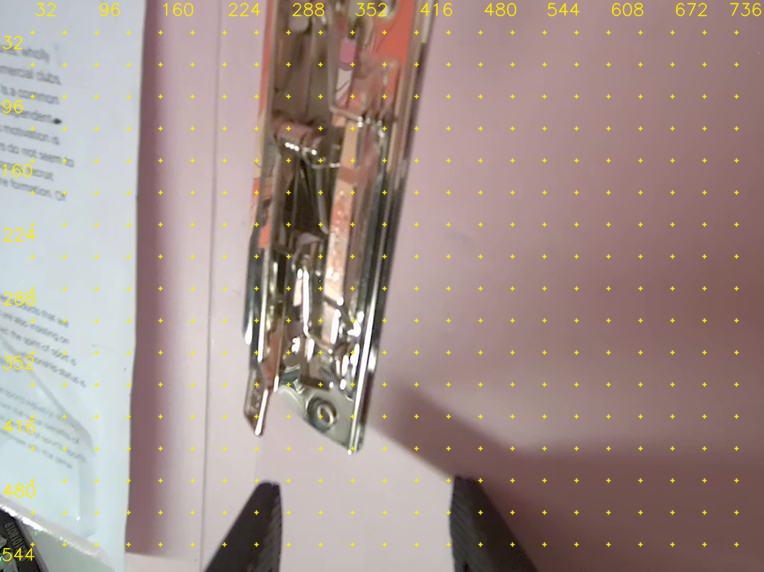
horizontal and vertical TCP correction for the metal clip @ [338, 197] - Left 0.4 cm / up 4.9 cm.
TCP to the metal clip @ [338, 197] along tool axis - 3.2 cm.
